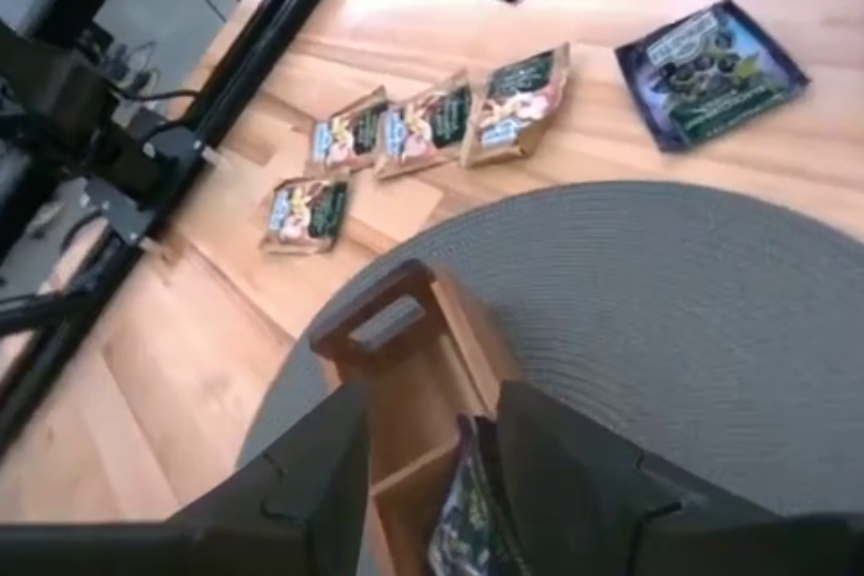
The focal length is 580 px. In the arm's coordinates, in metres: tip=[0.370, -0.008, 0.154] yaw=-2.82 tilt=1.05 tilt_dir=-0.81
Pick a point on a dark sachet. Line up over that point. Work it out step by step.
Dark sachet: pixel (467, 528)
Going straight down, the gripper lands at: (663, 531)
Error right in the image ~ -0.051 m
Error up in the image ~ -0.002 m
Image right, in the arm's axes = (cos(yaw), sin(yaw)) = (cos(-2.82), sin(-2.82)) = (-0.949, -0.316)
Image up, in the arm's axes = (-sin(yaw), cos(yaw)) = (0.316, -0.949)
Move = error right * image right + error up * image up = -0.051 * (-0.949, -0.316) + (-0.002) * (0.316, -0.949) = (0.048, 0.018) m
Goal = tip + move = (0.370, -0.008) + (0.048, 0.018) = (0.418, 0.010) m
Distance to move = sqrt(0.048**2 + 0.018**2) = 0.051 m
Lined up before the move (within 0.02 m)? 0.051 >= 0.02, so no
